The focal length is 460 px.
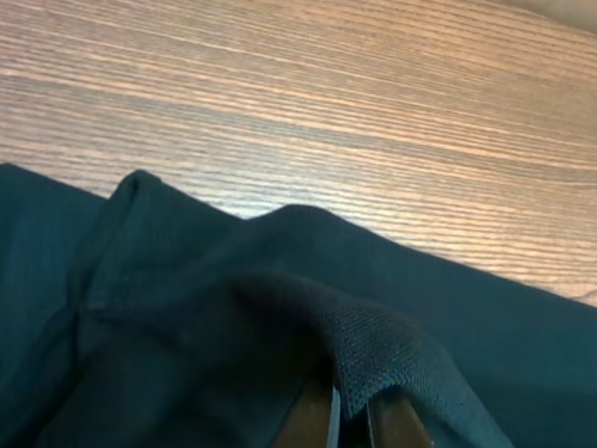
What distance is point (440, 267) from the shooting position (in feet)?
0.867

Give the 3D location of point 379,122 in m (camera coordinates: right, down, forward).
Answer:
(0.054, -0.067, 0.297)

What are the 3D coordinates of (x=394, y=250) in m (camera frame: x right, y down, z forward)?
(0.055, 0.015, 0.257)

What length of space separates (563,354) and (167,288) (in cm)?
24.3

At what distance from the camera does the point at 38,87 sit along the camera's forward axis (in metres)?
0.241

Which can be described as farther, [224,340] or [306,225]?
[306,225]

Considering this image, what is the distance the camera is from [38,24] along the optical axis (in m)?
0.252

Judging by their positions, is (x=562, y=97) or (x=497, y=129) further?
(x=562, y=97)

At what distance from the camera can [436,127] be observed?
31.1 centimetres

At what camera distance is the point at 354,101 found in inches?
11.69

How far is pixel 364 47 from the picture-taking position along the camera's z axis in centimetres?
31.5

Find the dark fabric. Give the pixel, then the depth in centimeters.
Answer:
[187,332], 20.0 centimeters

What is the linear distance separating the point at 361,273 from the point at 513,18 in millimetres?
293

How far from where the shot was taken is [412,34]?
333 mm

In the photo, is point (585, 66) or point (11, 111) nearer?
point (11, 111)

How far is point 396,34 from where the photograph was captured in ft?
1.079

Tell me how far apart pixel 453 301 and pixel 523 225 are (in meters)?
0.095

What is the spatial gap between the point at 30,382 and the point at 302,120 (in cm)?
18.7
